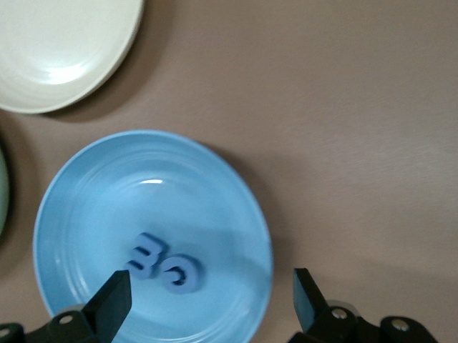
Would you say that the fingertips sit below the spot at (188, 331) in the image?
no
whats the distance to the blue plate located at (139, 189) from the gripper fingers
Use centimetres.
10.7
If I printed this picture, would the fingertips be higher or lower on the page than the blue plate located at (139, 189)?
lower
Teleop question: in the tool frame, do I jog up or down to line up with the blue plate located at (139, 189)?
up
